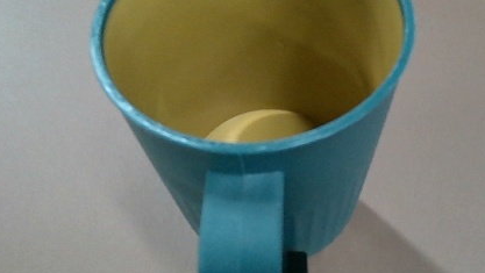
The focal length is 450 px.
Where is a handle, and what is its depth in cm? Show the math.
Location: (241, 234)
Endpoints: (199, 255), (283, 255)
Size in the image = 283 - 199 = 84 px
Actual size ~ 1.8 cm
Depth = focal length * actual size / size in the image = 450 * 1.8 / 84 = 9.6 cm
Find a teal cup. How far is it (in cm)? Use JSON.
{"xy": [251, 42], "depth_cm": 16.8}
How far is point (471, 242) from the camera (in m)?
0.205
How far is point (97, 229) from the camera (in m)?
0.240
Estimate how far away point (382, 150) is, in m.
0.239
